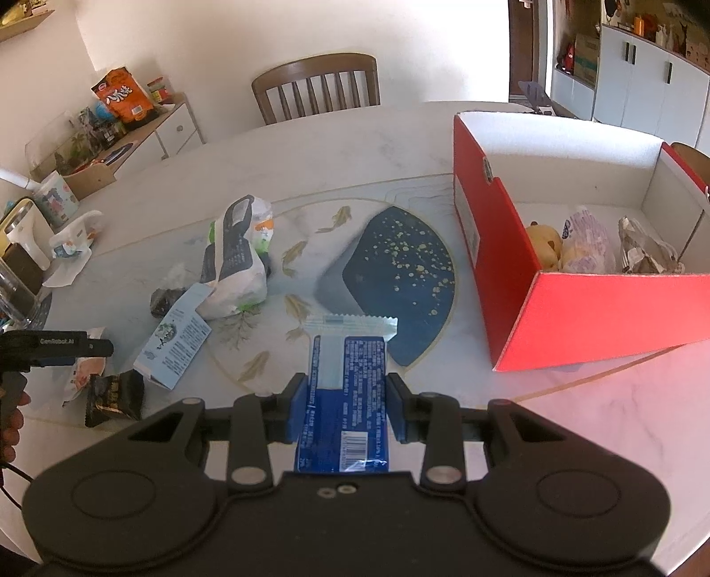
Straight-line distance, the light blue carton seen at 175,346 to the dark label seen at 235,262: 3.5 inches.
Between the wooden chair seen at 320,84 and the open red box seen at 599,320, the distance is 48.4 inches.
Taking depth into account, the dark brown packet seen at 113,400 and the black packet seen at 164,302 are 4.2 inches apart.
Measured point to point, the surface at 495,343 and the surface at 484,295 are 1.8 inches apart.
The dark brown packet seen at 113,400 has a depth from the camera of 9.0 inches.
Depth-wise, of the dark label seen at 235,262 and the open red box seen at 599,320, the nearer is the open red box.
